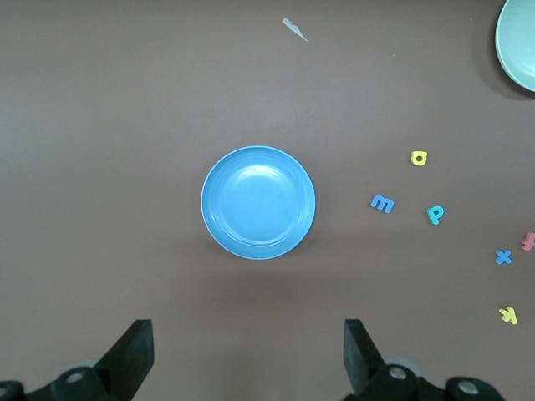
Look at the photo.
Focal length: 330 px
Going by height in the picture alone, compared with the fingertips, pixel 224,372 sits lower.
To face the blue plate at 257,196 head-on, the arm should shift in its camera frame up.
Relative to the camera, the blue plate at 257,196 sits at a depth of 57.4 centimeters.
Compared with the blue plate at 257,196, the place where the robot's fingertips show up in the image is lower.
